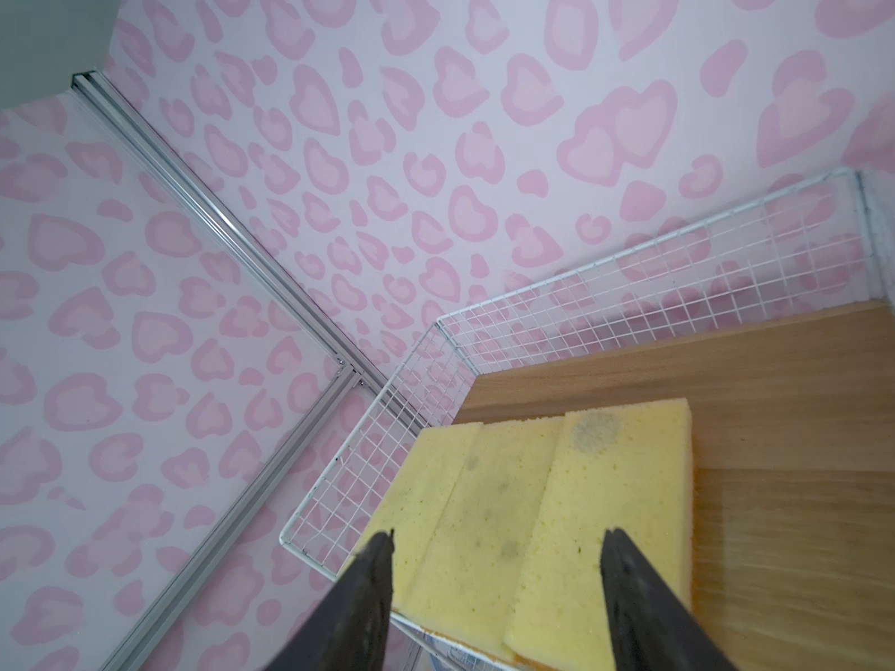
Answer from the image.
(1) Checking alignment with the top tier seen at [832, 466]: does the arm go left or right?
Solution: Right.
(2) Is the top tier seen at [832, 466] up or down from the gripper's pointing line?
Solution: Down.
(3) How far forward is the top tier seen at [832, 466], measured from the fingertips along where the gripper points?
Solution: 5.2 centimeters.
